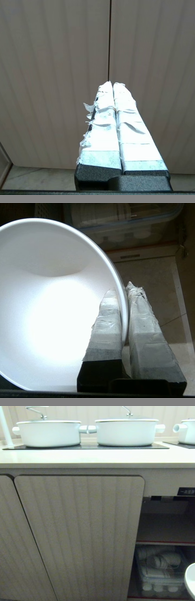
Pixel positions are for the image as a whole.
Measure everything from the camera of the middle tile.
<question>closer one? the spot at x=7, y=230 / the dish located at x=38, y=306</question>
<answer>The spot at x=7, y=230</answer>
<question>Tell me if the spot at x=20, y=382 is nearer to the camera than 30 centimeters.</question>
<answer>Yes</answer>
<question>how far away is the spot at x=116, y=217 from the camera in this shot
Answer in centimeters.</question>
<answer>45.2 centimeters</answer>
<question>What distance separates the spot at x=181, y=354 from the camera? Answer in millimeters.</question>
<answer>667 millimeters</answer>
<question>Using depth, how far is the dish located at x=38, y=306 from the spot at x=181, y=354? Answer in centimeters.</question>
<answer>66.8 centimeters</answer>
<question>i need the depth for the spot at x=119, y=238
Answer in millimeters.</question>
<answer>503 millimeters</answer>
